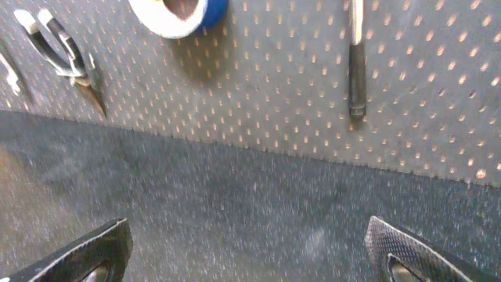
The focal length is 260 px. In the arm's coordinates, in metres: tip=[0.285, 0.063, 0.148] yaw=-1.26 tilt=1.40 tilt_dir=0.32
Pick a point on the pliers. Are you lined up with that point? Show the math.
Pliers: at (70, 70)
Spot straight below the gripper: below the picture
Gap right in the picture ~ -0.274 m
Gap up in the picture ~ 0.299 m
Picture right, in the arm's axes = (cos(yaw), sin(yaw)) = (cos(-1.26), sin(-1.26)) = (0.306, -0.952)
Picture up, in the arm's axes = (-sin(yaw), cos(yaw)) = (0.952, 0.306)
Move = gap right * picture right + gap up * picture up = -0.274 * (0.306, -0.952) + 0.299 * (0.952, 0.306) = (0.201, 0.352) m
New position = tip + move = (0.285, 0.063) + (0.201, 0.352) = (0.486, 0.415) m
Distance to move = sqrt(0.201**2 + 0.352**2) = 0.405 m
Lined up (within 0.02 m)? 0.405 >= 0.02, so no
